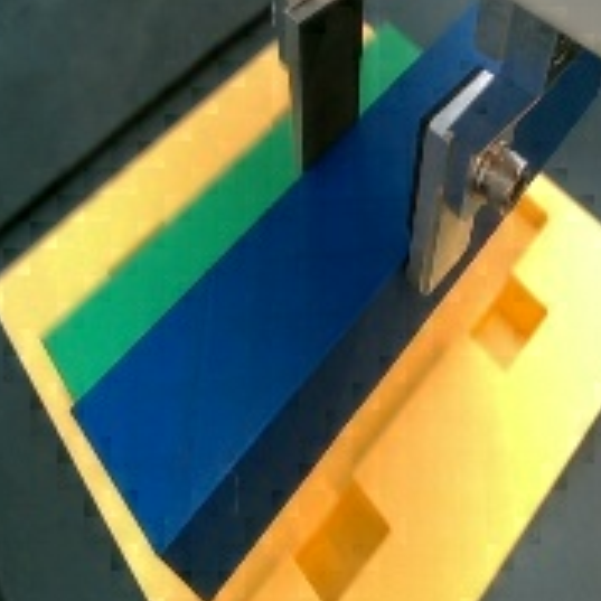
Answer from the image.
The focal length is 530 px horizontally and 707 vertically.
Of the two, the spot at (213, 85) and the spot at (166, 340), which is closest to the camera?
The spot at (166, 340).
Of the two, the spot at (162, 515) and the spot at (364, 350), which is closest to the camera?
The spot at (162, 515).
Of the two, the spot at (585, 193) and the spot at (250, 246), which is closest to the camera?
The spot at (250, 246).
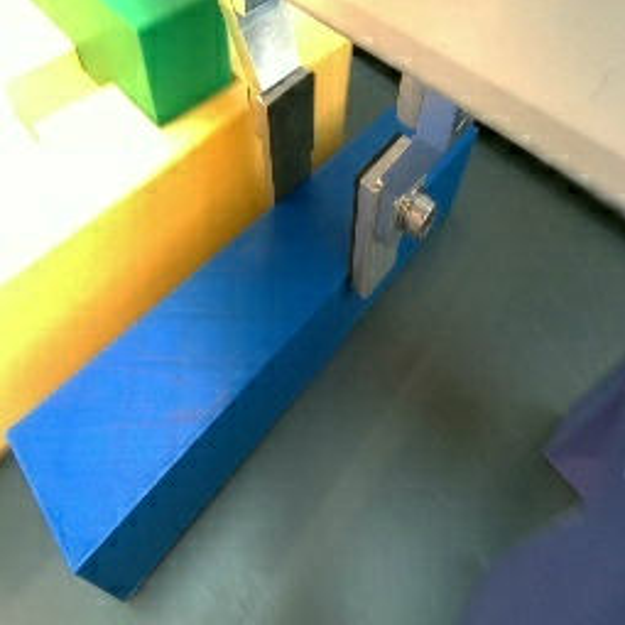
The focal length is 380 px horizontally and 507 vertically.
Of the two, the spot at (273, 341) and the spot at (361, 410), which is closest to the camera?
The spot at (273, 341).
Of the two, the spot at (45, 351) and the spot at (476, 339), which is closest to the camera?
The spot at (45, 351).
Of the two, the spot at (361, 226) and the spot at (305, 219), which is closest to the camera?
The spot at (361, 226).
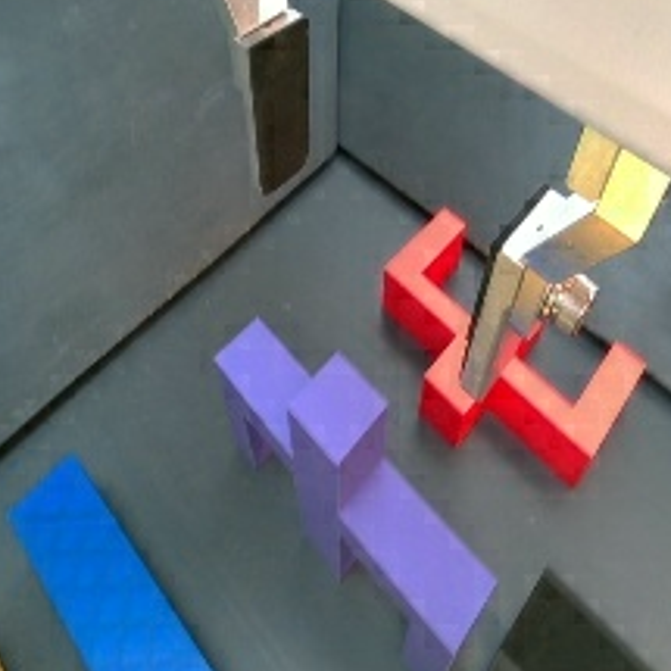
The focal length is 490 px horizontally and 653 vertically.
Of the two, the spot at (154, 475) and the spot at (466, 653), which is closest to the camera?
The spot at (466, 653).
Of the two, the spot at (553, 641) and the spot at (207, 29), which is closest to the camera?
The spot at (553, 641).
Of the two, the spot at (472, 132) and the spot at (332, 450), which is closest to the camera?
The spot at (332, 450).
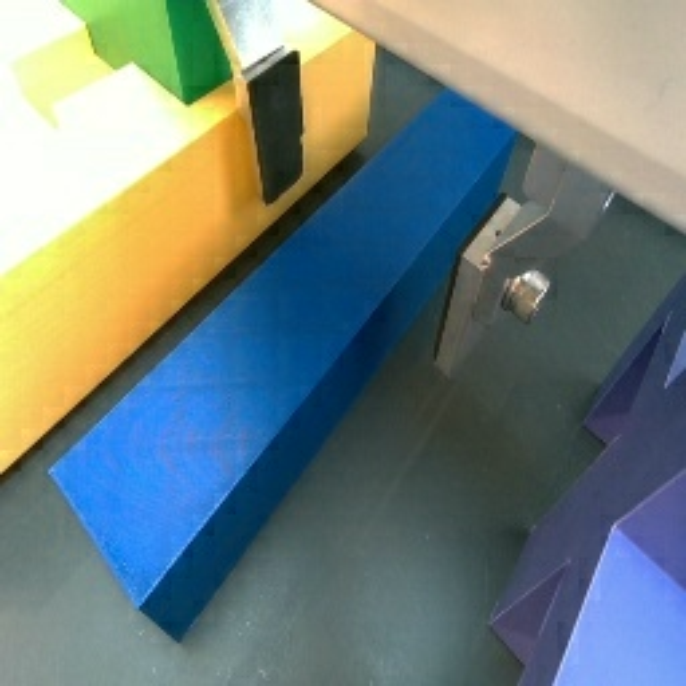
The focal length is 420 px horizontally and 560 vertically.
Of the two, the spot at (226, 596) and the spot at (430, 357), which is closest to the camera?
The spot at (226, 596).
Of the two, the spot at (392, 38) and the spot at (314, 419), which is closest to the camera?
The spot at (392, 38).
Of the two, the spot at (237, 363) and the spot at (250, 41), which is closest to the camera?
The spot at (237, 363).
